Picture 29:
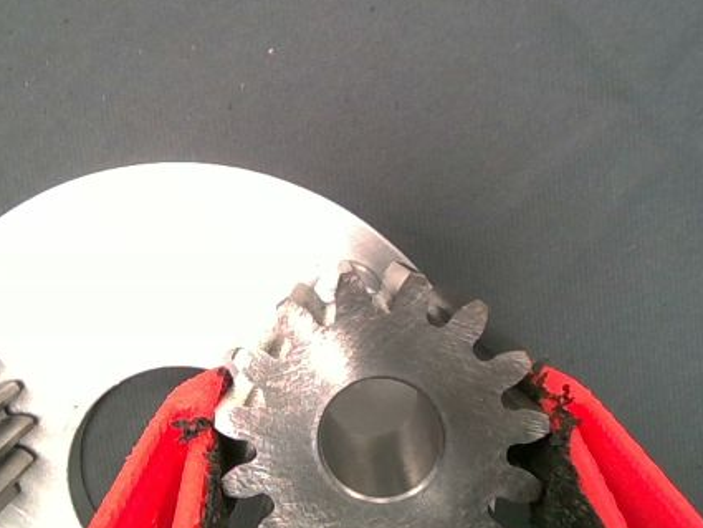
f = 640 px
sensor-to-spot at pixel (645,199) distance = 14.8cm
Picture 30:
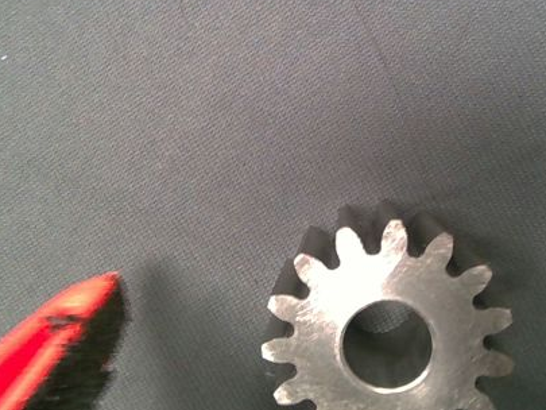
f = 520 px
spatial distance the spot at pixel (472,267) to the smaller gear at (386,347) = 2.8cm
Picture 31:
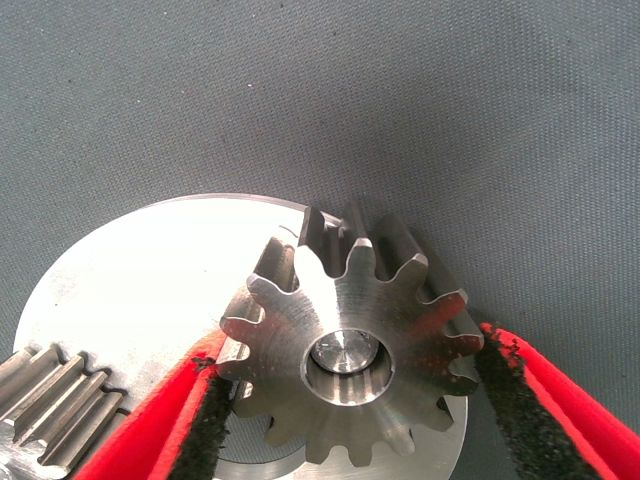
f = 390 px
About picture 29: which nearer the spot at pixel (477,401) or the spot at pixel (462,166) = The spot at pixel (477,401)
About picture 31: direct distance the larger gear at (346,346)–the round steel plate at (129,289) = 6.6cm
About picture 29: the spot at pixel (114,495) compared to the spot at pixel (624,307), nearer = The spot at pixel (114,495)
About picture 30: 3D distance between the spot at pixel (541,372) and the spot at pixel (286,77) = 8.3cm
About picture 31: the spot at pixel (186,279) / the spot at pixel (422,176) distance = 6.9cm
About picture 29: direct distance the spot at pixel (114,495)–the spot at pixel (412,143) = 10.1cm
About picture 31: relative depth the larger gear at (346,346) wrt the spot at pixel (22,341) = -3.6cm
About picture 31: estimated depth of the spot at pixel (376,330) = 7.1cm
